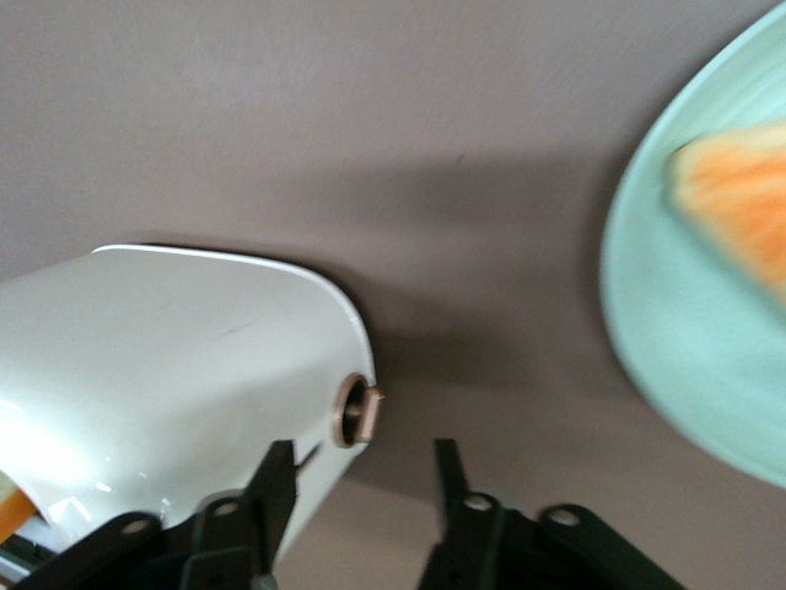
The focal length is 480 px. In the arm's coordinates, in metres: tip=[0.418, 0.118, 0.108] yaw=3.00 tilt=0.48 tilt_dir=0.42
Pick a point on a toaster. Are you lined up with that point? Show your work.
Toaster: at (173, 370)
Going straight down, the gripper lands at: (465, 323)
Offset right in the picture ≈ -0.075 m
Offset up in the picture ≈ 0.021 m (measured parallel to the ground, though from here the point appears below the landing spot)
Picture right, in the arm's axes = (cos(yaw), sin(yaw)) = (cos(3.00), sin(3.00)) = (-0.990, 0.141)
Picture up, in the arm's axes = (-sin(yaw), cos(yaw)) = (-0.141, -0.990)
Move = offset right * picture right + offset up * picture up = -0.075 * (-0.990, 0.141) + 0.021 * (-0.141, -0.990) = (0.071, -0.031) m
New position = tip + move = (0.418, 0.118) + (0.071, -0.031) = (0.489, 0.087) m
Distance to move = sqrt(0.071^2 + (-0.031)^2) = 0.077 m
Lined up (within 0.02 m)? 0.077 >= 0.02, so no
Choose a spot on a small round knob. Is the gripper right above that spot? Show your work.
Small round knob: at (359, 412)
Going straight down, the gripper lands at: (465, 323)
Offset right in the picture ≈ -0.037 m
Offset up in the picture ≈ -0.031 m
Picture right, in the arm's axes = (cos(yaw), sin(yaw)) = (cos(3.00), sin(3.00)) = (-0.990, 0.141)
Picture up, in the arm's axes = (-sin(yaw), cos(yaw)) = (-0.141, -0.990)
Move = offset right * picture right + offset up * picture up = -0.037 * (-0.990, 0.141) + (-0.031) * (-0.141, -0.990) = (0.041, 0.025) m
New position = tip + move = (0.418, 0.118) + (0.041, 0.025) = (0.459, 0.143) m
Distance to move = sqrt(0.041^2 + 0.025^2) = 0.048 m
Lined up (within 0.02 m)? 0.048 >= 0.02, so no
